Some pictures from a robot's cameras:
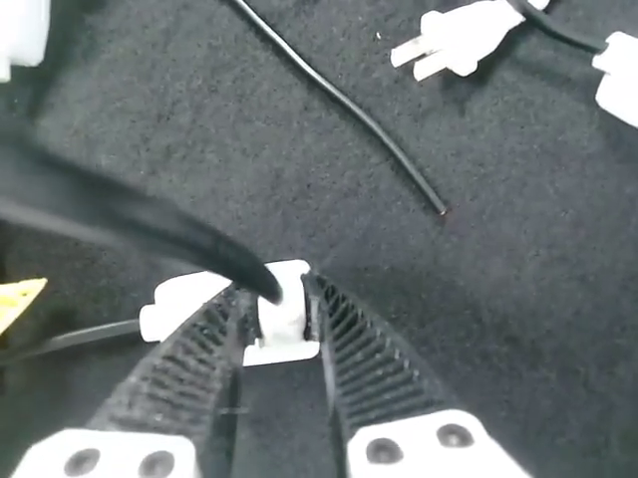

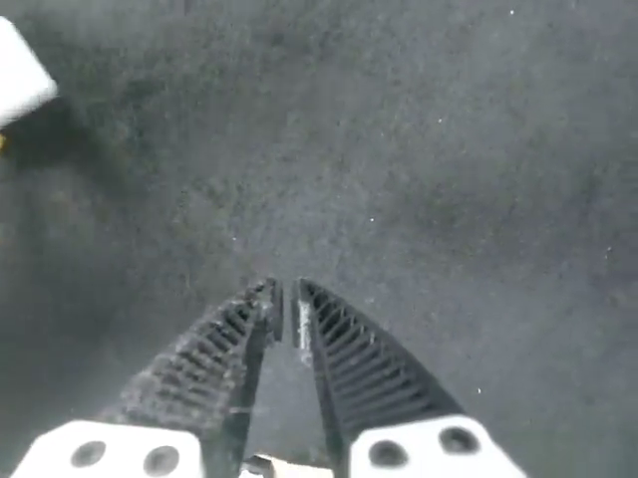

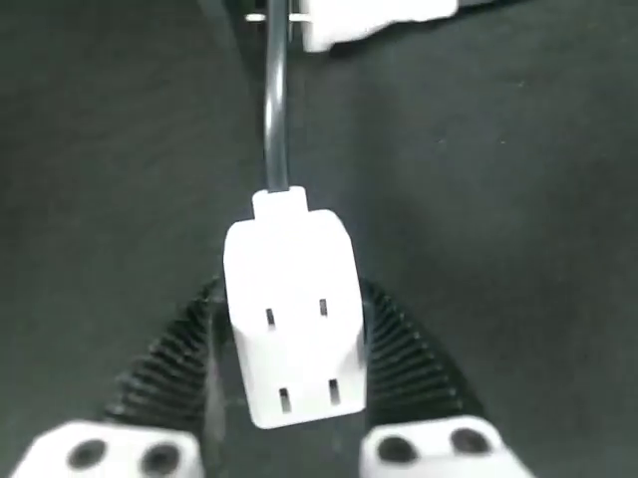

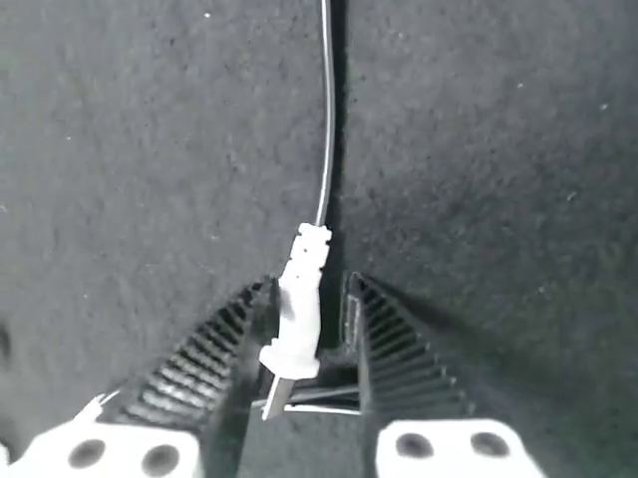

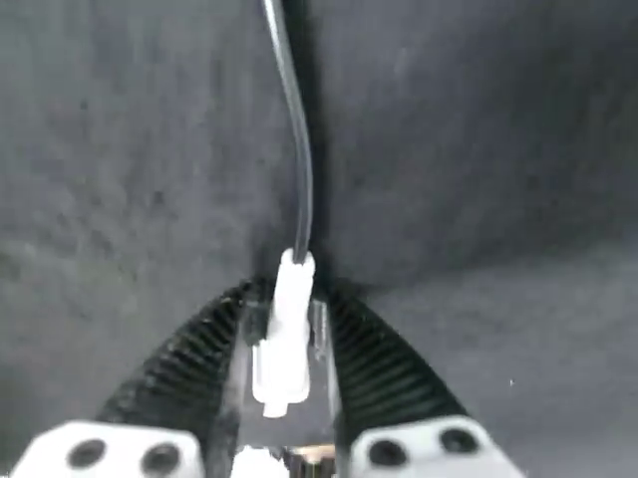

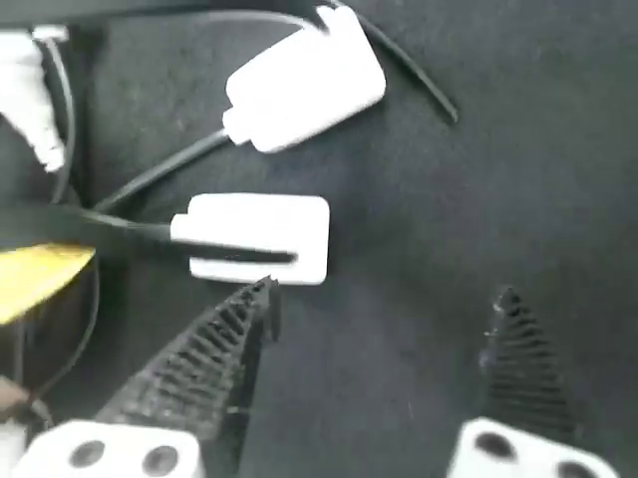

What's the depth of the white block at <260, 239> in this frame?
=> approximately 16.9 centimetres
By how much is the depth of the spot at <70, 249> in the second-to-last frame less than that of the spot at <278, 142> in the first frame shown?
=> 3.0 centimetres
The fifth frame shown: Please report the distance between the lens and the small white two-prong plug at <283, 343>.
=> approximately 12.2 centimetres
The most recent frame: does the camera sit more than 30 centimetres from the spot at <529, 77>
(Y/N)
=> N
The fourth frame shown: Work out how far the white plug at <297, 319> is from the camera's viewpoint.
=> approximately 12.2 centimetres
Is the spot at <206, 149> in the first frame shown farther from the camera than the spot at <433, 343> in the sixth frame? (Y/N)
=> N
